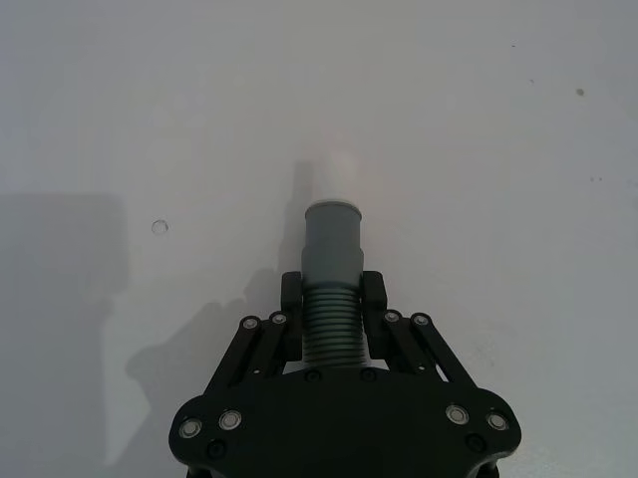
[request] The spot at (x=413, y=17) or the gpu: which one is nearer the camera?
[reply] The camera can't see the gpu from here.
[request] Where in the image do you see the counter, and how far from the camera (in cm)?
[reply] (x=498, y=149), 19.6 cm
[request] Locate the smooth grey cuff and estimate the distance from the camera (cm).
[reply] (x=334, y=244), 16.5 cm
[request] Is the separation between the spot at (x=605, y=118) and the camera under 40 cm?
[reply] Yes
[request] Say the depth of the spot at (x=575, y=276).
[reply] 17.9 cm
